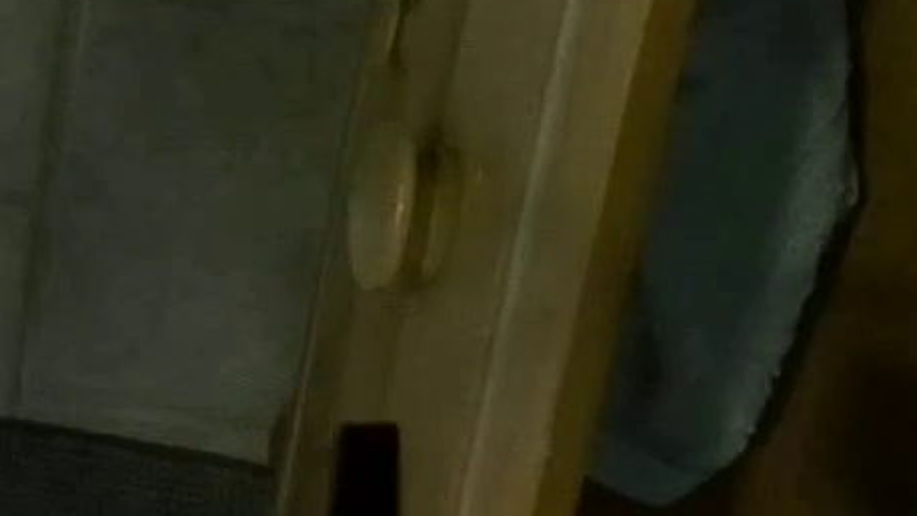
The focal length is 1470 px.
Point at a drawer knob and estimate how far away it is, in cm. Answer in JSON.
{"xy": [401, 215], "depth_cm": 35.0}
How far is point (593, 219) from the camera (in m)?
0.302
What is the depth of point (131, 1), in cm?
101.5
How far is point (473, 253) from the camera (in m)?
0.346
